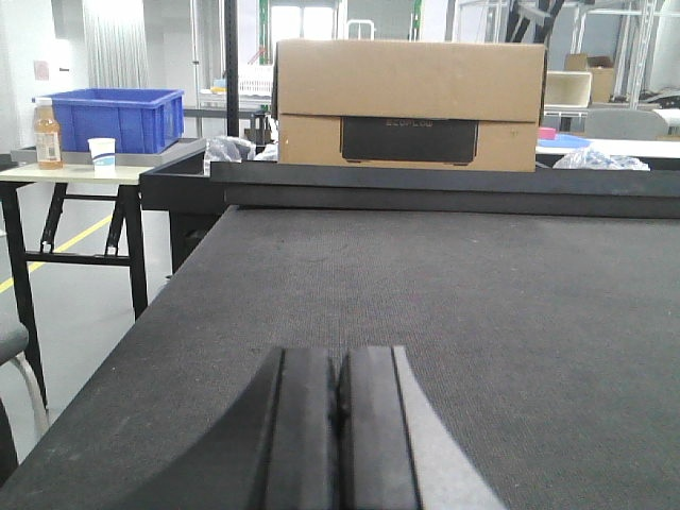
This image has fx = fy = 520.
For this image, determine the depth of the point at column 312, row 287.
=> about 62.0 cm
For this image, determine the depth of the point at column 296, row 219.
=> about 92.2 cm
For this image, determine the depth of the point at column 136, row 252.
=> about 151.3 cm
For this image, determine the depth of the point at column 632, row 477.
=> about 33.0 cm
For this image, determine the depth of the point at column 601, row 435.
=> about 37.0 cm
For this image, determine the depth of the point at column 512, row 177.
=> about 95.0 cm
